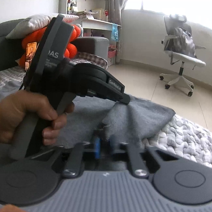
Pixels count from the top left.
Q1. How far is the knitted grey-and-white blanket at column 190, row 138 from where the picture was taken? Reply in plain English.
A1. The estimated depth of the knitted grey-and-white blanket at column 190, row 138 from the camera is 183 millimetres.

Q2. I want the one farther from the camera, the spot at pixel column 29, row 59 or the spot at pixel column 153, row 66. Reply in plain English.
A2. Checking the spot at pixel column 29, row 59 against the spot at pixel column 153, row 66, the farther from the camera turns out to be the spot at pixel column 153, row 66.

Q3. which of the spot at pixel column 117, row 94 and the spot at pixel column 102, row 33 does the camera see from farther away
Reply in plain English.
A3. Of the spot at pixel column 117, row 94 and the spot at pixel column 102, row 33, the more remote from the camera is the spot at pixel column 102, row 33.

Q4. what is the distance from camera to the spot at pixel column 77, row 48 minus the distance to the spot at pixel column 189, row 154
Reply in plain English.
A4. The depth of the spot at pixel column 77, row 48 minus the depth of the spot at pixel column 189, row 154 comes out to 602 millimetres.

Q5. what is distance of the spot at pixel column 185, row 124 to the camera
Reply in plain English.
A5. The estimated depth of the spot at pixel column 185, row 124 from the camera is 217 millimetres.

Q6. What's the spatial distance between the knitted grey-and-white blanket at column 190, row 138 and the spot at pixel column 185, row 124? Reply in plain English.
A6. As the crow flies, the knitted grey-and-white blanket at column 190, row 138 to the spot at pixel column 185, row 124 is 42 millimetres.

